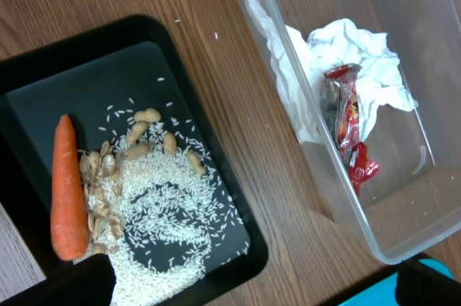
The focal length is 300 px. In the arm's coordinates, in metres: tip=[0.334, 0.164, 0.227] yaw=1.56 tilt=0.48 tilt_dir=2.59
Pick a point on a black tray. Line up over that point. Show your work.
Black tray: at (7, 151)
Spot straight below the gripper: (200, 187)
Error right in the picture: about -0.175 m
Error up in the picture: about 0.037 m
Picture right, in the arm's axes = (cos(yaw), sin(yaw)) = (cos(1.56), sin(1.56)) = (0.011, 1.000)
Picture up, in the arm's axes = (-sin(yaw), cos(yaw)) = (-1.000, 0.011)
Move = error right * picture right + error up * picture up = -0.175 * (0.011, 1.000) + 0.037 * (-1.000, 0.011) = (-0.039, -0.175) m
New position = tip + move = (0.334, 0.164) + (-0.039, -0.175) = (0.295, -0.011) m
Distance to move = sqrt((-0.039)^2 + (-0.175)^2) = 0.179 m
Lined up before moving (within 0.02 m)? 0.179 >= 0.02, so no
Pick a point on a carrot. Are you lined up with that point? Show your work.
Carrot: at (70, 233)
Spot straight below the gripper: (200, 187)
Error right in the picture: about -0.118 m
Error up in the picture: about -0.036 m
Picture right, in the arm's axes = (cos(yaw), sin(yaw)) = (cos(1.56), sin(1.56)) = (0.011, 1.000)
Picture up, in the arm's axes = (-sin(yaw), cos(yaw)) = (-1.000, 0.011)
Move = error right * picture right + error up * picture up = -0.118 * (0.011, 1.000) + (-0.036) * (-1.000, 0.011) = (0.035, -0.118) m
New position = tip + move = (0.334, 0.164) + (0.035, -0.118) = (0.369, 0.046) m
Distance to move = sqrt(0.035^2 + (-0.118)^2) = 0.123 m
Lined up (within 0.02 m)? 0.123 >= 0.02, so no
